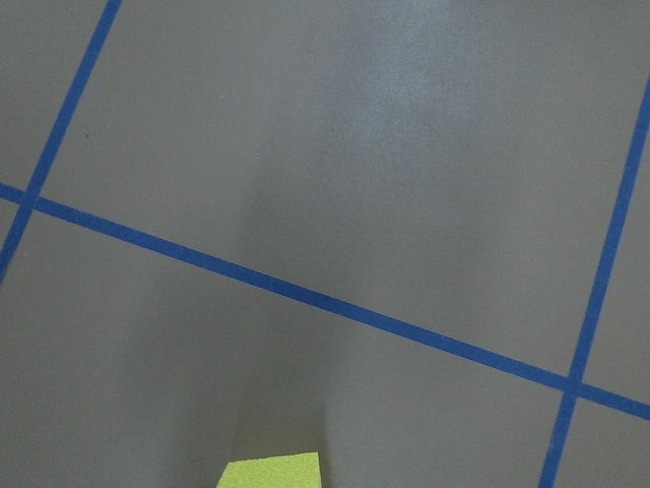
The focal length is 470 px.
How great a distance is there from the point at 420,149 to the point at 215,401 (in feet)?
0.744

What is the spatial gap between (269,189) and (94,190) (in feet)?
0.403

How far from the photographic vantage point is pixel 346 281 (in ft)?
1.077

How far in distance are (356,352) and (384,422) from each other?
0.050 m

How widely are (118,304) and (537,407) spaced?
0.298 meters

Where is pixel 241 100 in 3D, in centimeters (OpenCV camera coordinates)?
(-6.1, -10.3, 34.0)

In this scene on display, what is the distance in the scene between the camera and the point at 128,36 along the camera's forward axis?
0.343m

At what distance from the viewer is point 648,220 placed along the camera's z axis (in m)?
0.338

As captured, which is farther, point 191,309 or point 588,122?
point 588,122

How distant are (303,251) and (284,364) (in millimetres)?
79

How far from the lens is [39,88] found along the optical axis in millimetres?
337

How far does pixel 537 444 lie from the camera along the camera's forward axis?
0.320 meters

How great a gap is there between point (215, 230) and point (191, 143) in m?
0.065

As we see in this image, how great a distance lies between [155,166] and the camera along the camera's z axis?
1.093 feet

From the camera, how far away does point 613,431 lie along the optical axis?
12.68 inches

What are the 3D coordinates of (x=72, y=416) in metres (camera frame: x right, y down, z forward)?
(-0.170, 0.117, 0.314)

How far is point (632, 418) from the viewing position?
32.3cm

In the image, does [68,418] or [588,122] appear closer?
[68,418]

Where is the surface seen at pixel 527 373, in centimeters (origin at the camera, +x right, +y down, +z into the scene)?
(14.0, 9.1, 32.5)

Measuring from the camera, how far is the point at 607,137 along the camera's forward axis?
1.128 ft
